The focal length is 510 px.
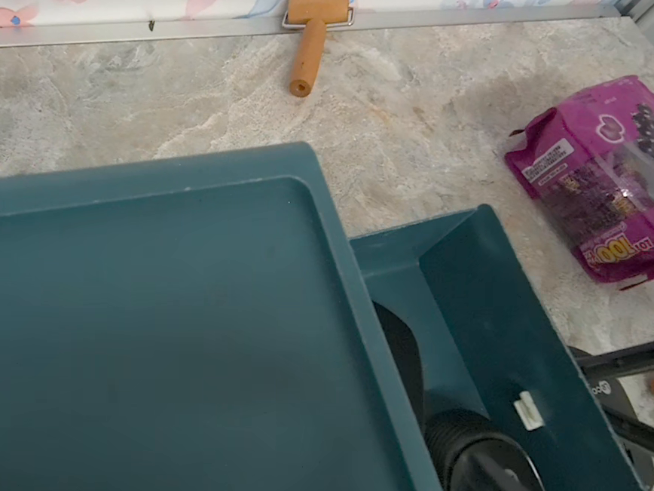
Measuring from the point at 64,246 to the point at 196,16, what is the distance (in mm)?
423

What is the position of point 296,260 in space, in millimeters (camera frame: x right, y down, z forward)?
(-9, 3, 134)

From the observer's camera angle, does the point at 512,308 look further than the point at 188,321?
Yes

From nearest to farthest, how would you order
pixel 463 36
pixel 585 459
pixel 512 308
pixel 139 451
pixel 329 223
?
pixel 139 451, pixel 329 223, pixel 585 459, pixel 512 308, pixel 463 36

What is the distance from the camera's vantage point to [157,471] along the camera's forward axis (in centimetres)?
10.5

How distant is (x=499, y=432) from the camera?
286 millimetres

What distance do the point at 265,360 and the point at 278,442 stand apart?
0.016m

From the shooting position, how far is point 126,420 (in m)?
0.105

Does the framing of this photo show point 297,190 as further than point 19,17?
No

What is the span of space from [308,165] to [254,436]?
0.068 m

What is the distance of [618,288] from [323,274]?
16.83 inches

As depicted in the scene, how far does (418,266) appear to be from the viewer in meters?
0.351

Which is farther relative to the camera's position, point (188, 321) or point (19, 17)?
point (19, 17)

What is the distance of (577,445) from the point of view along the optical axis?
0.928 feet

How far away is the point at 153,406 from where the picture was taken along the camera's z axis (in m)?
0.109

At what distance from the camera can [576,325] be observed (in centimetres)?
45.7

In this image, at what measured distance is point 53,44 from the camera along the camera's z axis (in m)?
0.383

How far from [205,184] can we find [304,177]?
28 millimetres

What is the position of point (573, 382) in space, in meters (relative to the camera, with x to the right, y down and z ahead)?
(0.112, 0.058, 0.281)

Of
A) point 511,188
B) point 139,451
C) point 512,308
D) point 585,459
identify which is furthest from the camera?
point 511,188

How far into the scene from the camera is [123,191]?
12.0cm

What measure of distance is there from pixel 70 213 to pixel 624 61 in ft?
2.280

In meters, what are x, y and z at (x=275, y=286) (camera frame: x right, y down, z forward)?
(-0.014, 0.009, 0.129)
